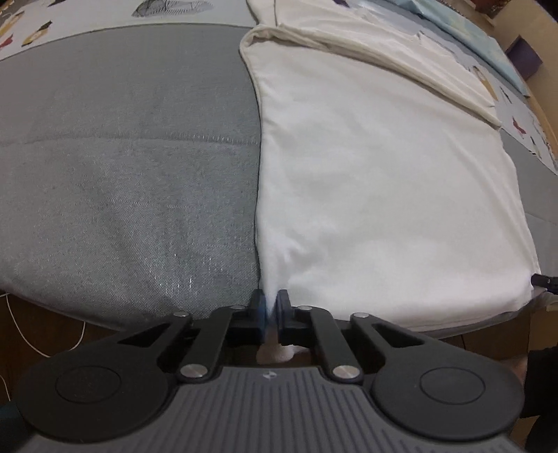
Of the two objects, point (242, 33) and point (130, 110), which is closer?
point (130, 110)

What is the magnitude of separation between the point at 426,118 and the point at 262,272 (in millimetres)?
269

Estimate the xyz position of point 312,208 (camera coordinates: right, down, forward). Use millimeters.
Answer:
(28, -17, 180)

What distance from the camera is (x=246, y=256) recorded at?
0.177 metres

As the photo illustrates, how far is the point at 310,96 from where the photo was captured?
0.730ft

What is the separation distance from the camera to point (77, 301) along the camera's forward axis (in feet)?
0.467

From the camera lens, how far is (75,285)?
0.475 ft

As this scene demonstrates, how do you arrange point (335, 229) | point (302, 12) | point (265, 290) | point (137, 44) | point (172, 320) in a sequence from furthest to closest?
point (302, 12) → point (137, 44) → point (335, 229) → point (265, 290) → point (172, 320)

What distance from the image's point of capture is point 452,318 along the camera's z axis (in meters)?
0.173

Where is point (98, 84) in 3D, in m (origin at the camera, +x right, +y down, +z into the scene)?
(-0.183, -0.158, 0.195)

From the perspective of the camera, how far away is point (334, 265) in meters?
0.169

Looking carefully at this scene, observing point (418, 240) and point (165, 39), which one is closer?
point (418, 240)

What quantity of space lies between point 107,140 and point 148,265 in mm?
119

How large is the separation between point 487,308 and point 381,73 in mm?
299

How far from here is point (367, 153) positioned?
0.681 feet

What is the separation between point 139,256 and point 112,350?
0.113 m

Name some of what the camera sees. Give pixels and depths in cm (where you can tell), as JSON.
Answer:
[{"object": "grey bed cover", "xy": [122, 157], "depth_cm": 18.0}, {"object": "white garment", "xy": [384, 192], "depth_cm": 19.7}, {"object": "cream folded band", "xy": [384, 59]}]

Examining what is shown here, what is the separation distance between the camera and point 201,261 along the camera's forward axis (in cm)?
17.1
